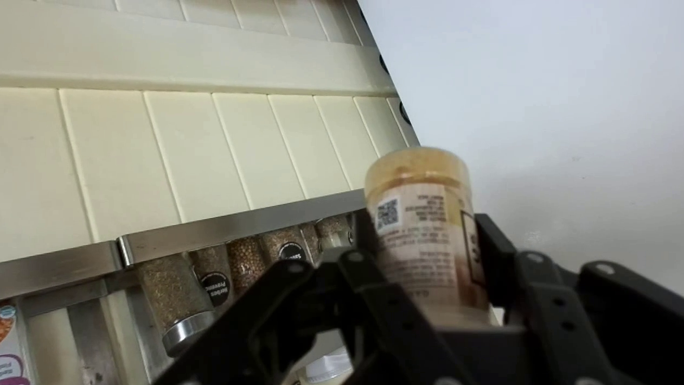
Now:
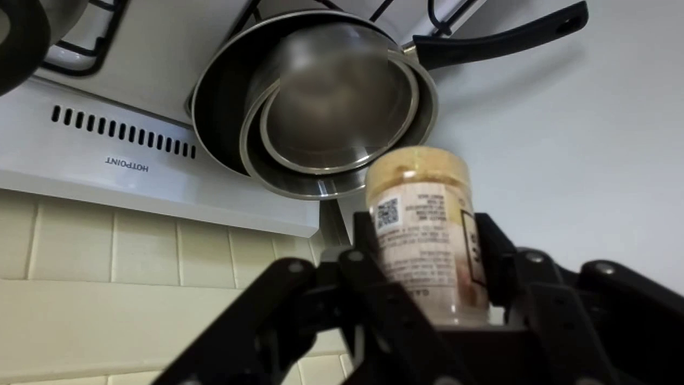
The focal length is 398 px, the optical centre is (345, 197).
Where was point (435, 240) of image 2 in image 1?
moved
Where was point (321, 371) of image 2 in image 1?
[340, 111]
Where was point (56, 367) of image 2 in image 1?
[97, 79]
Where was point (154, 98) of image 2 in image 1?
out of view
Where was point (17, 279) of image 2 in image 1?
[31, 1]
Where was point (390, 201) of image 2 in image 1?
moved
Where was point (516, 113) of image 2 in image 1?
out of view
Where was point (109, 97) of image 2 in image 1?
out of view
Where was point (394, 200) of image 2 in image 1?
moved
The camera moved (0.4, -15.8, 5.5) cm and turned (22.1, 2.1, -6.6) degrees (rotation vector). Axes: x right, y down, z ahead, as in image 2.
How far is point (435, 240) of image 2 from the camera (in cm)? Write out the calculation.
Same point in image 1: it moved, so can't triangulate
Estimated depth ≈ 13.6 cm
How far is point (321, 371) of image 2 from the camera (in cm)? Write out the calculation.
Same point in image 1: (340, 111)
Lens distortion: small
With the camera's turn undone = (340, 111) rotated by (-22.1, -2.1, 6.6) degrees = (326, 265)
Disparity in y = 265 − 371 = -106 px
Pixels from centre = 265 − 197 = 68 px
Depth = (focal length × move down − pixels from centre × move ahead) / disparity = (398 × (-15.8) − 68 × 5.5) / (-106) = (-6288.4 − 374) / (-106) = -6662.4 / (-106) = 62.9 cm
